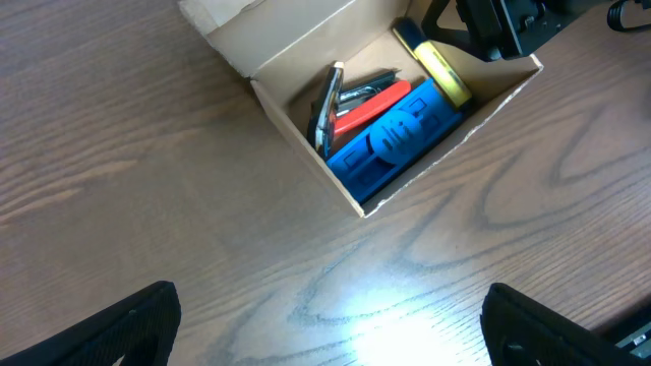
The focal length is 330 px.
Prompt: Is the box seen at (283, 40) less than 10 cm away from the gripper tips or not?
(A) No
(B) Yes
Response: A

Prompt: Is the blue block seen at (394, 141) less than 60 cm away from the gripper tips or not?
(A) No
(B) Yes
Response: B

Prompt: Is the red pen seen at (392, 95) less than 60 cm away from the gripper tips or not?
(A) Yes
(B) No
Response: A

